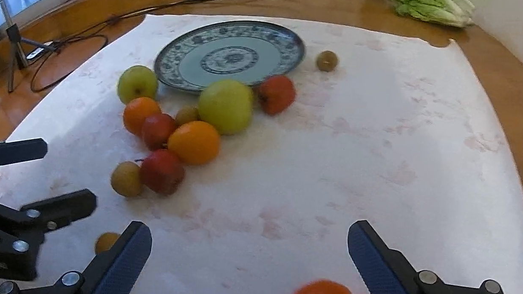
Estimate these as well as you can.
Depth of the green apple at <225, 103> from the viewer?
about 19.4cm
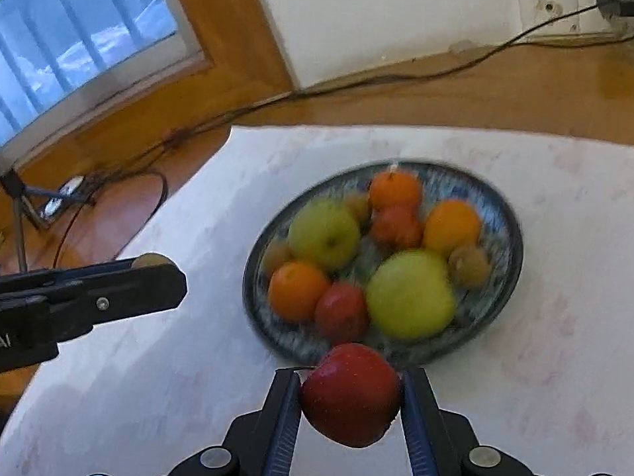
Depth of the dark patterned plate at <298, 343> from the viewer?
about 22.5cm
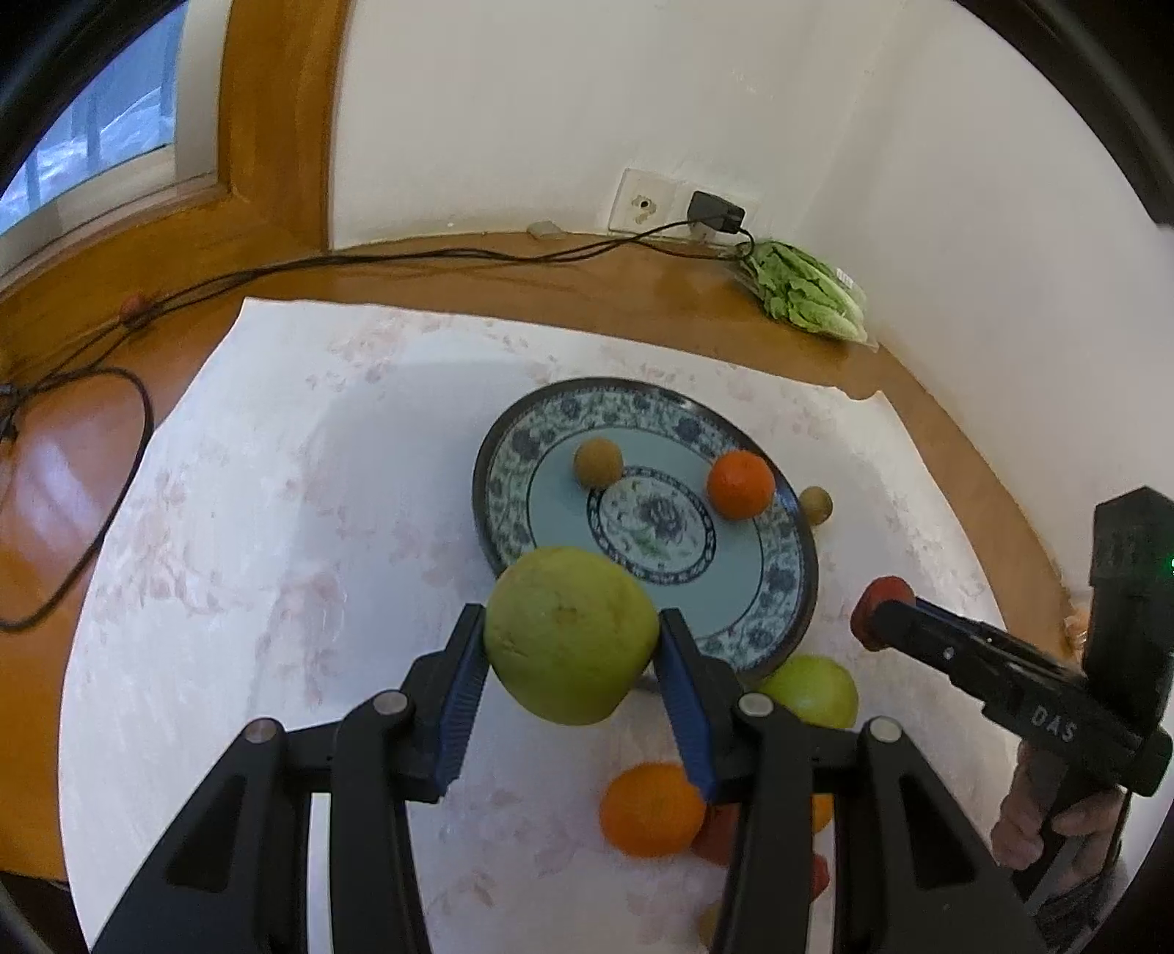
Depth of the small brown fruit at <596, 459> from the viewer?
about 20.5cm
